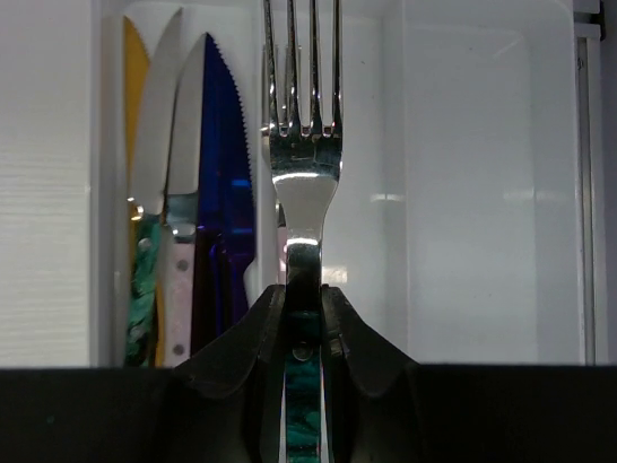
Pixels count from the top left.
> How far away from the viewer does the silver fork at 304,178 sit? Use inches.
6 in
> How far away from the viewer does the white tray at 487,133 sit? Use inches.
11 in
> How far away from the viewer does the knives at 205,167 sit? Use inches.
10 in
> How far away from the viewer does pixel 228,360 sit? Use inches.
3 in
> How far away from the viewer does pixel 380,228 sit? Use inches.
11 in
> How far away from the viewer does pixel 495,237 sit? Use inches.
11 in
